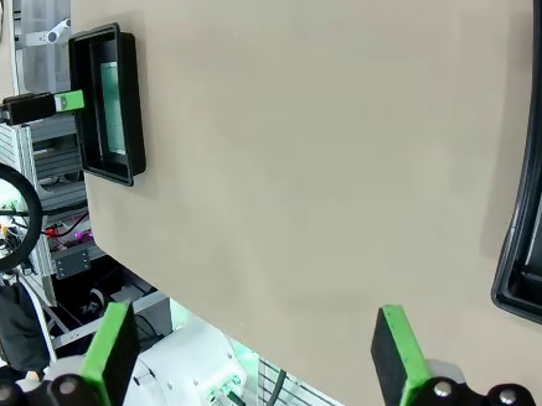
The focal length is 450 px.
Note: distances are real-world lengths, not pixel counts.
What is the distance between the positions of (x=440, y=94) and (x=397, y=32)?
50 millimetres

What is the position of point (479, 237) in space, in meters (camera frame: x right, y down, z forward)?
(0.137, 0.023, 0.269)

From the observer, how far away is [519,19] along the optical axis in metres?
0.213

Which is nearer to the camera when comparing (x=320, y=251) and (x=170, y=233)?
(x=320, y=251)

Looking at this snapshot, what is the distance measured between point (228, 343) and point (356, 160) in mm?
511

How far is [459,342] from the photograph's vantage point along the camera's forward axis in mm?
297

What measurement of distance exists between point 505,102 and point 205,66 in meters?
0.271

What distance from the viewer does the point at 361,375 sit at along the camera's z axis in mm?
371

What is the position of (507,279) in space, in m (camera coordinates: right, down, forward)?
(0.138, 0.045, 0.231)

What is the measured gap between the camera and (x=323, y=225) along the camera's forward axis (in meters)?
0.358

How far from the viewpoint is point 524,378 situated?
26.4cm

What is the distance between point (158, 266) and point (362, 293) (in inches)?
12.19

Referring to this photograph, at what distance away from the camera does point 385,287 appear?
0.331 m

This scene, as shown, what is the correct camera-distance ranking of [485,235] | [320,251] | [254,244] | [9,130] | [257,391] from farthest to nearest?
[9,130] → [257,391] → [254,244] → [320,251] → [485,235]

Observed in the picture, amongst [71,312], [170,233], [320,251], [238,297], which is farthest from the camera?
[71,312]

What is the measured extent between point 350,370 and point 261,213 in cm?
16.6

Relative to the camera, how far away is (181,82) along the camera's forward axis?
1.412 ft

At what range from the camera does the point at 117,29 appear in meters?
0.436

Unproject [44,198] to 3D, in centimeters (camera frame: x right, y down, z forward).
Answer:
(-84.1, -1.2, 150.2)

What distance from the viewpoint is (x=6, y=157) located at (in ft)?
4.988

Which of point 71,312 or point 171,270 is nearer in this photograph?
point 171,270

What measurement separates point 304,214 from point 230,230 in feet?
0.336

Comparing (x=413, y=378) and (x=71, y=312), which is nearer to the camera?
(x=413, y=378)
